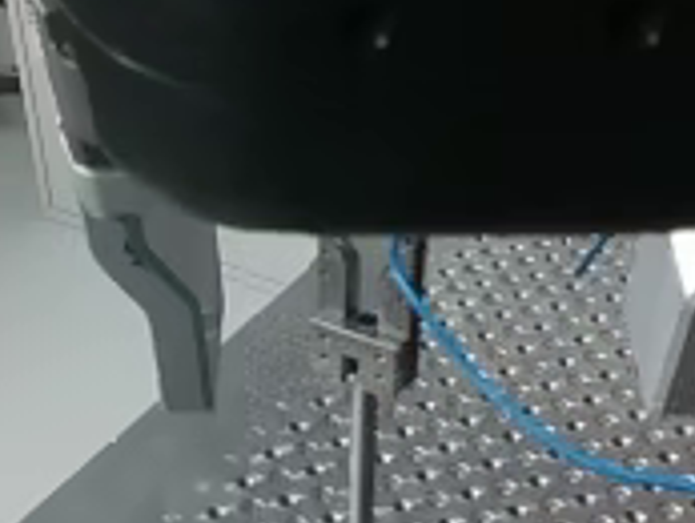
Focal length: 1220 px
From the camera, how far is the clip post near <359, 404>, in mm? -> Somewhere near 380 millimeters.
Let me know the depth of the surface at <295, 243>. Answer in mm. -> 1773 millimeters, roughly.
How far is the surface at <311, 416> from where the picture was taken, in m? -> It's about 0.519 meters away.
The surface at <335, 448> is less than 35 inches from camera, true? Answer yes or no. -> yes
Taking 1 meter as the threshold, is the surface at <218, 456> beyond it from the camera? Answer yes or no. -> no
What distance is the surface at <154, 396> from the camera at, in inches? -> 65.3 inches, roughly.
